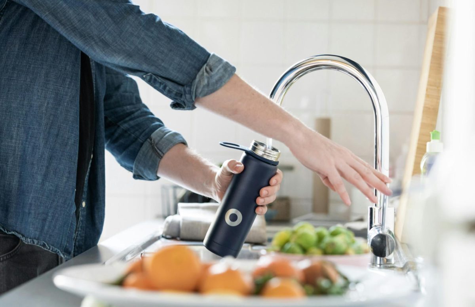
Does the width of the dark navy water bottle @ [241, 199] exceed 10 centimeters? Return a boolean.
false
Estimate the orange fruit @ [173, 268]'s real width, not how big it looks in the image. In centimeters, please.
about 7.3 centimeters
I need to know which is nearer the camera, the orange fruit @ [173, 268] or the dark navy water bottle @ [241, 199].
the orange fruit
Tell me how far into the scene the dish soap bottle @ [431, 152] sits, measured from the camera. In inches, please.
about 67.0 inches
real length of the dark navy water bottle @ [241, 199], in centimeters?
about 21.3 centimeters
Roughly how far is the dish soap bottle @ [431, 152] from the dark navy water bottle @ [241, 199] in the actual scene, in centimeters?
about 52.2 centimeters
